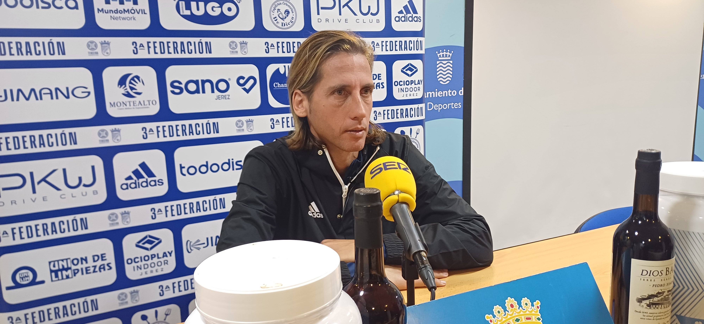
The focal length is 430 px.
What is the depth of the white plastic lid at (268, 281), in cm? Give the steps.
Opposite edges: (195, 289), (341, 275)
Real span across the view ≈ 12.9 cm
Span in the image = √((341 - 195)² + (289 - 275)²) = 147 px
Depth = focal length · real span / span in the image = 430 · 12.9 / 147 = 37.7 cm
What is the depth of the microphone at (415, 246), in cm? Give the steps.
Opposite edges: (380, 157), (432, 299)
Real span across the view ≈ 27.7 cm
Span in the image = √((432 - 380)² + (299 - 157)²) = 151 px
Depth = focal length · real span / span in the image = 430 · 27.7 / 151 = 78.9 cm
